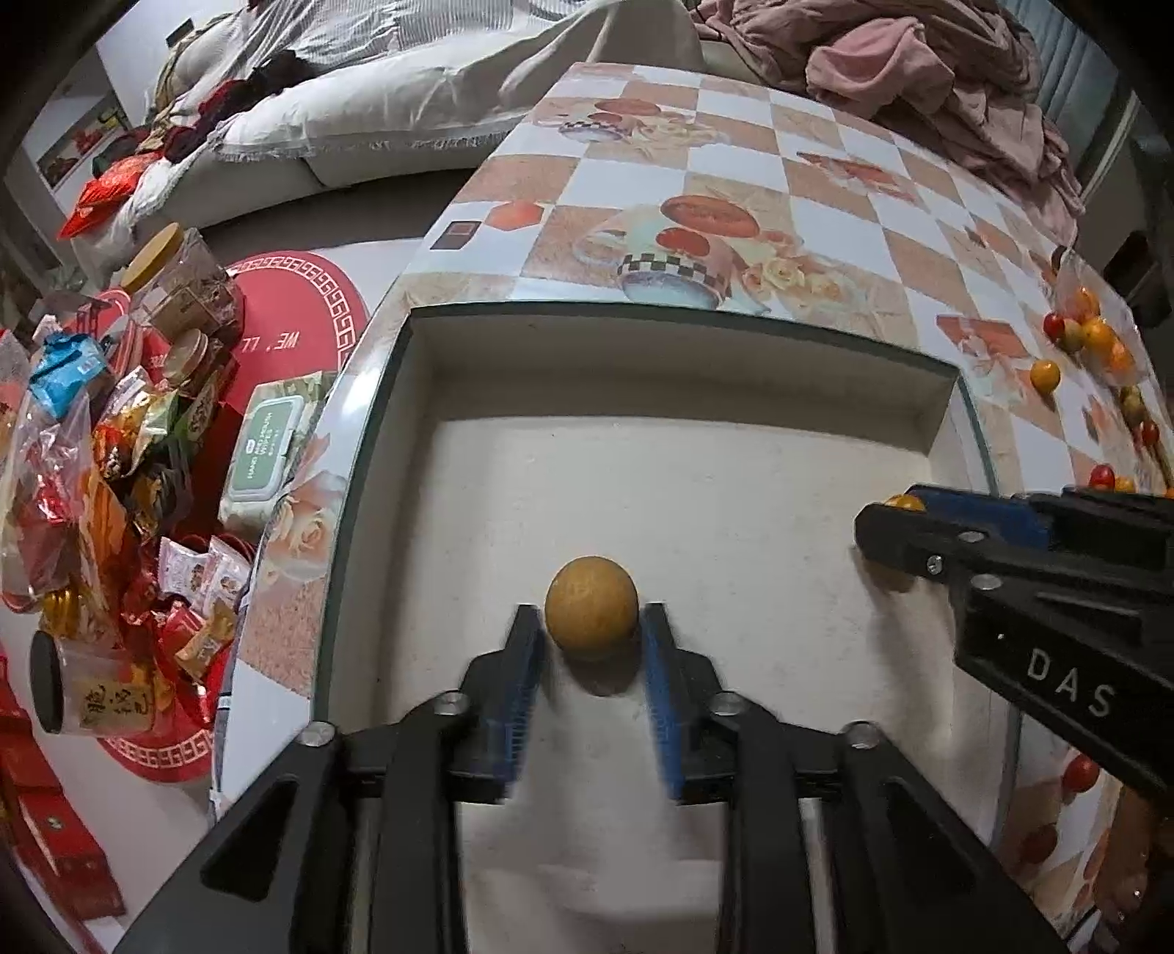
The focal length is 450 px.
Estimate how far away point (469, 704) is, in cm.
7.8
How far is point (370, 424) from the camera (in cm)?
12.1
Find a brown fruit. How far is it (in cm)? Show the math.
Position in the image: (593, 591)
Endpoints: (591, 556), (591, 656)
Apparent span = 656 - 556 = 100 px
Real span ≈ 2.6 cm
Distance from the camera = focal length × real span / apparent span = 450 × 2.6 / 100 = 11.7 cm
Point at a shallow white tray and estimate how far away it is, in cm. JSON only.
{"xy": [711, 452], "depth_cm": 15.2}
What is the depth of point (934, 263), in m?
0.201
